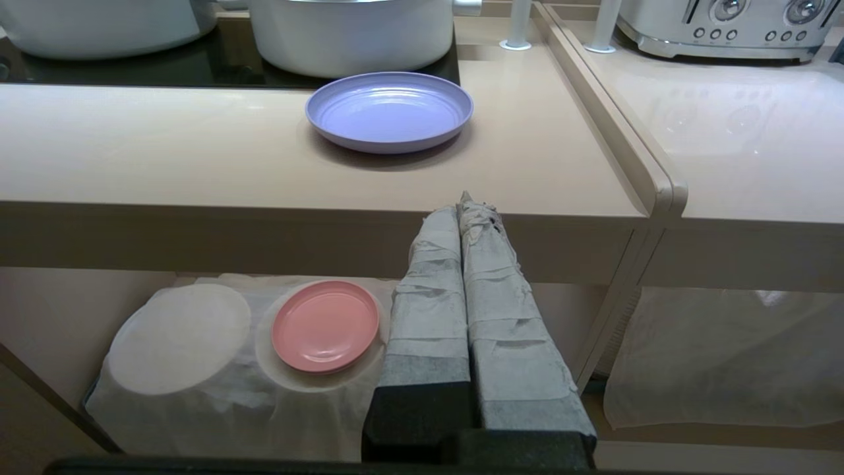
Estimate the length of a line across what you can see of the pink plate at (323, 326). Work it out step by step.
True span ≈ 19.3 cm
Endpoints: (272, 326), (378, 326)
Apparent span = 378 - 272 = 106 px
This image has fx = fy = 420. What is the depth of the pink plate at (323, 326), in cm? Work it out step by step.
Distance = focal length · true span / apparent span = 420 · 19.3 / 106 = 76.5 cm
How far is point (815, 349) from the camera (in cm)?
71.6
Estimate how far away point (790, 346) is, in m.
0.707
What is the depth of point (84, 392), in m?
0.712
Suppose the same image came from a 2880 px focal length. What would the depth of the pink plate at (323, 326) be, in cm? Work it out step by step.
Distance = focal length · true span / apparent span = 2880 · 19.3 / 106 = 524.4 cm
